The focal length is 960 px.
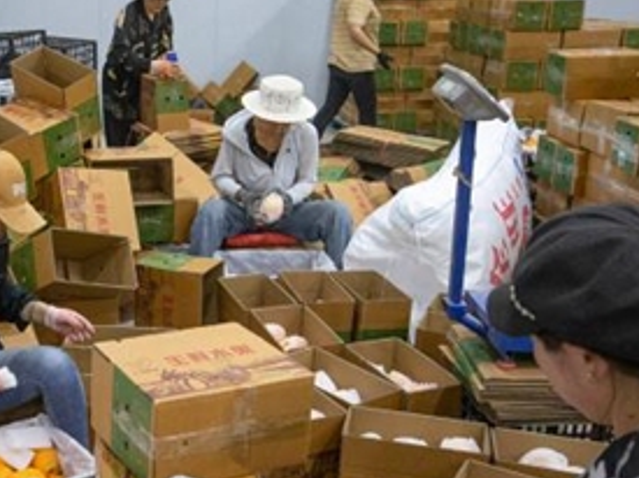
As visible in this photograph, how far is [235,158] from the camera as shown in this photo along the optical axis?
4854 mm

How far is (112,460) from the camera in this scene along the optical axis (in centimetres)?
228

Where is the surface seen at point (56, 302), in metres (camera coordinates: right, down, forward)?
(-1.04, 0.25, 3.69)

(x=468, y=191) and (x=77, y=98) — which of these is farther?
(x=77, y=98)

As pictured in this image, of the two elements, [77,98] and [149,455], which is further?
[77,98]

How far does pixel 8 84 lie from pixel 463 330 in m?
4.63

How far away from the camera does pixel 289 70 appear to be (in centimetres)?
940

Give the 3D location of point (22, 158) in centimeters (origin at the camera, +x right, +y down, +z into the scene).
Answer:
(-125, -34, 395)

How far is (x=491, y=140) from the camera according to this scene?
438 centimetres

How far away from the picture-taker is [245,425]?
216cm

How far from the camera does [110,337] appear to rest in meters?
3.14

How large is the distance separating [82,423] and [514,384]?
50.5 inches

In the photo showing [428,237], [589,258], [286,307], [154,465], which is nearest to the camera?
[589,258]

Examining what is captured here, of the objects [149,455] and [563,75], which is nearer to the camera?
[149,455]

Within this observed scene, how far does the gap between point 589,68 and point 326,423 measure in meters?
3.15

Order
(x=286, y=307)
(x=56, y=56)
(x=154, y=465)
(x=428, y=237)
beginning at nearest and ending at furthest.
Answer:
(x=154, y=465) < (x=286, y=307) < (x=428, y=237) < (x=56, y=56)

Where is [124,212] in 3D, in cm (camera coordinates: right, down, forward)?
(-89, -12, 432)

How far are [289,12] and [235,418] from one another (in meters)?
7.45

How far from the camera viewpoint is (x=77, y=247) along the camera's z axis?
3.95 meters

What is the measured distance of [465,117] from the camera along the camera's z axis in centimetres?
341

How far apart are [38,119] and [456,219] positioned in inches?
82.1

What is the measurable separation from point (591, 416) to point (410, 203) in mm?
2779

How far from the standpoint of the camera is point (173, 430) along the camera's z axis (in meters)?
2.02
